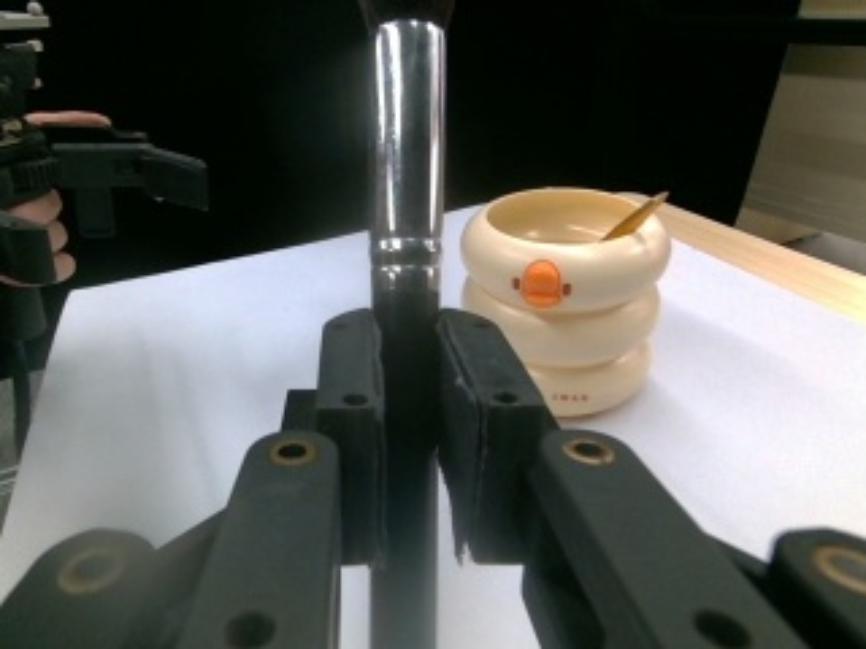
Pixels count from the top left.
width (the cup) - 3.8 inches.
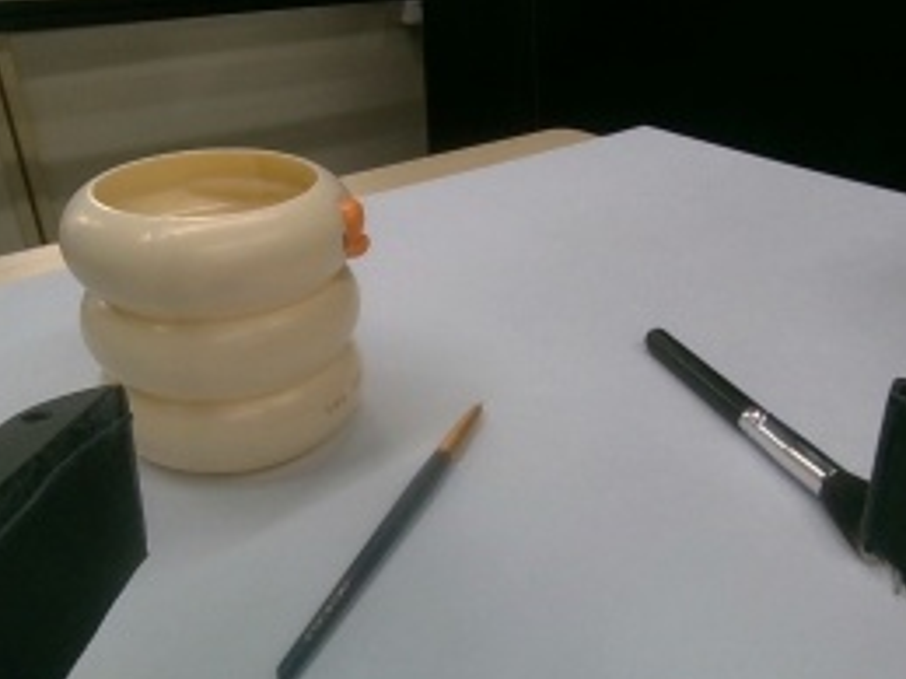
width (the cream ribbed holder) - 3.8 inches.
